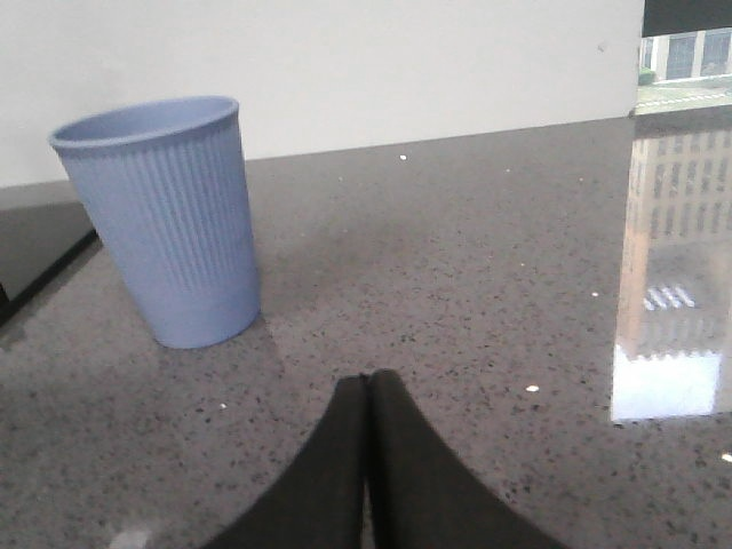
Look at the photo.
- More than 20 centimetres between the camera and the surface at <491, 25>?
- yes
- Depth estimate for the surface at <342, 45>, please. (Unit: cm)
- Somewhere near 53.6 centimetres.
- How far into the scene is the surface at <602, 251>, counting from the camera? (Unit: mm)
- Roughly 315 millimetres.
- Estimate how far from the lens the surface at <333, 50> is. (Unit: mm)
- That's 538 millimetres.
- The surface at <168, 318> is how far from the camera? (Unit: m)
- Estimated at 0.267 metres.
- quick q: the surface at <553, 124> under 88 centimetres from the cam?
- yes
